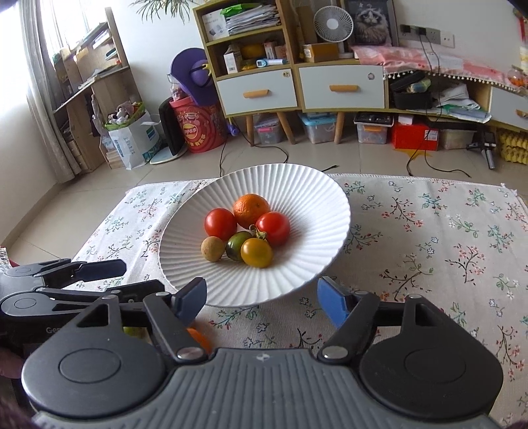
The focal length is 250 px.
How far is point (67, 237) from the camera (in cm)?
111.4
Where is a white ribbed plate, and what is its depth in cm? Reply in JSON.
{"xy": [313, 198], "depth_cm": 27.5}
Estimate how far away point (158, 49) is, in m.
1.15
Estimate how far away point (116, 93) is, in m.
1.35
